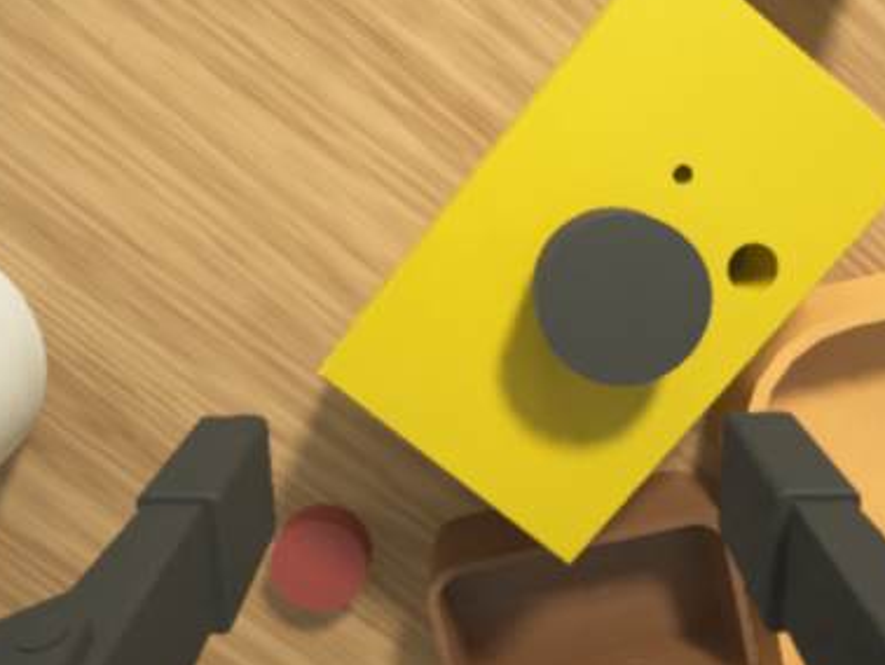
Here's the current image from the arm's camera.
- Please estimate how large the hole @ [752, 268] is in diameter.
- 1.2 centimeters
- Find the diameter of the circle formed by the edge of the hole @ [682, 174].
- 0.5 centimeters
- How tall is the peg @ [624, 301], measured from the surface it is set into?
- 1.7 centimeters
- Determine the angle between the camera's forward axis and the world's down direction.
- 14 deg
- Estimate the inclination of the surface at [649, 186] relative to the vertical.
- 90 deg
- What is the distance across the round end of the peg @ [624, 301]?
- 3.7 centimeters
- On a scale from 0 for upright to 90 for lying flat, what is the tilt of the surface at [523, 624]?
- 90 deg
